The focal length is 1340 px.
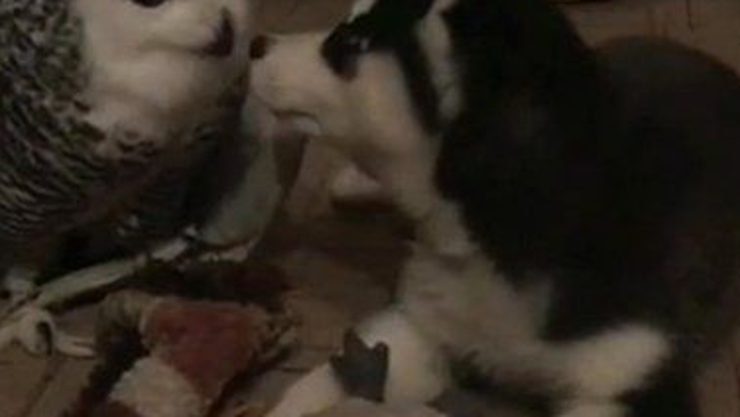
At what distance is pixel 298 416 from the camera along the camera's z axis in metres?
1.19

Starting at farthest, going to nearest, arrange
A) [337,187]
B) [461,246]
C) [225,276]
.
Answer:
[337,187] → [225,276] → [461,246]

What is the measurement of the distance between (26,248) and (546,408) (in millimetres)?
582

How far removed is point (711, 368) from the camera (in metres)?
1.36

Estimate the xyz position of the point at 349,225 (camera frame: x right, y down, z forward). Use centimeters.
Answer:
(-3, 2, 170)

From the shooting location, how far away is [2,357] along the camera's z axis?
4.65ft

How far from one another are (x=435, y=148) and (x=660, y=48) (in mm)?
520

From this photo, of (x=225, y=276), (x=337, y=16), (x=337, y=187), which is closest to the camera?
(x=225, y=276)

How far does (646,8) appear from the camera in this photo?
2439 mm

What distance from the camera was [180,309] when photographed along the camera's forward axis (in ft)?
4.24

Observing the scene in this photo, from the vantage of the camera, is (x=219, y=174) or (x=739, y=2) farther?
(x=739, y=2)

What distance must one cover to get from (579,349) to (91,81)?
1.66 ft

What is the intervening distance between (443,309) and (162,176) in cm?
36

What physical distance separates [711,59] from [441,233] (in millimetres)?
558

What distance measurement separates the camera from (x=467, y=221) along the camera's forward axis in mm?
1126

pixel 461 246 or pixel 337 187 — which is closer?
pixel 461 246

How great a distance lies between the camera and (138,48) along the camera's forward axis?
1.23 meters

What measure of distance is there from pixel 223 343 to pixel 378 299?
0.28 meters

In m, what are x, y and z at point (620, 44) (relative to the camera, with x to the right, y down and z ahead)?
(0.29, -0.19, 1.56)

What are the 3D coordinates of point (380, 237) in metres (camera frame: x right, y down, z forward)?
(0.01, 0.04, 1.66)

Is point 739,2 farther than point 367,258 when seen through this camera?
Yes

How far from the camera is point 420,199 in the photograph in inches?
45.8

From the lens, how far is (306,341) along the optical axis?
4.70ft
